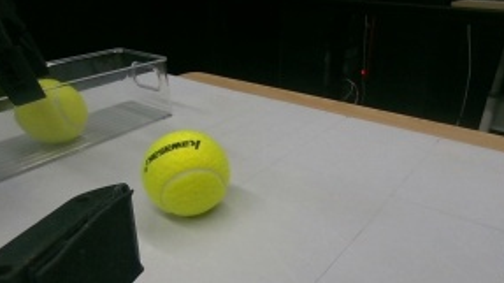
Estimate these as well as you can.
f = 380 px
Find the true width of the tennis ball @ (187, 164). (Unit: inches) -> It measures about 2.4 in.
